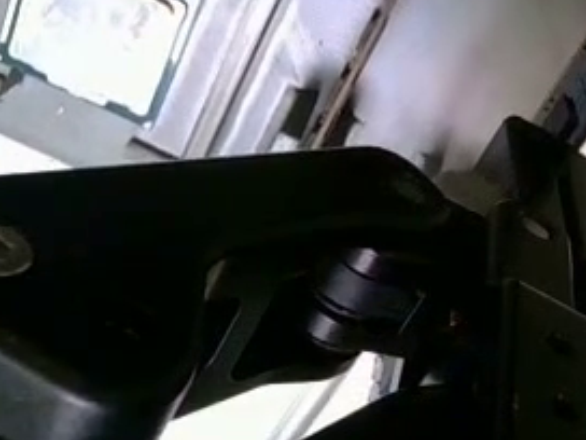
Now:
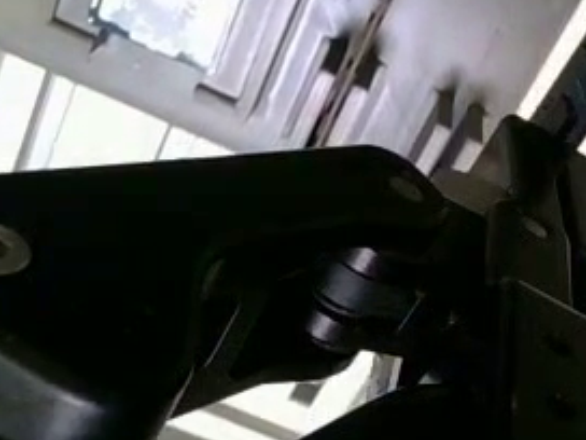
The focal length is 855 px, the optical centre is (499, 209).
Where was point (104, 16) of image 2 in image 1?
[15, 53]
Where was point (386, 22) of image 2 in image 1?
[365, 73]
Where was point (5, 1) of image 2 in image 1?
out of view
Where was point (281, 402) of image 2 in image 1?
out of view
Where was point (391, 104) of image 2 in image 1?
hidden
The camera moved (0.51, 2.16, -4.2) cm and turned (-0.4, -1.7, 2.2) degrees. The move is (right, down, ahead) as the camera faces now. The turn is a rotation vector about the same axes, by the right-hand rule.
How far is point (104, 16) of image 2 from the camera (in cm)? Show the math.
In image 1: (15, 53)
Lens distortion: small
With the camera's turn undone = (15, 53) rotated by (0.4, 1.7, -2.2) degrees = (42, 67)
Disparity in x = 42 − 104 = -62 px
Pixels from centre = 42 − 499 = -457 px
Depth = (focal length × move right − pixels from centre × move ahead) ÷ disparity = (855 × 0.51 − (-457) × (-4.2)) ÷ (-62) = (436.05 − 1919.4) ÷ (-62) = -1483.35 ÷ (-62) = 23.9 cm
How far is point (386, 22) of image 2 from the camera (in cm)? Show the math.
In image 1: (365, 73)
Lens distortion: small
With the camera's turn undone = (365, 73) rotated by (0.4, 1.7, -2.2) degrees = (386, 72)
Disparity in y = 72 − 22 = 50 px
Pixels from centre = 72 − 209 = -137 px
Depth = (focal length × move down − pixels from centre × move ahead) ÷ disparity = (855 × 2.16 − (-137) × (-4.2)) ÷ 50 = (1846.8 − 575.4) ÷ 50 = 1271.4 ÷ 50 = 25.4 cm
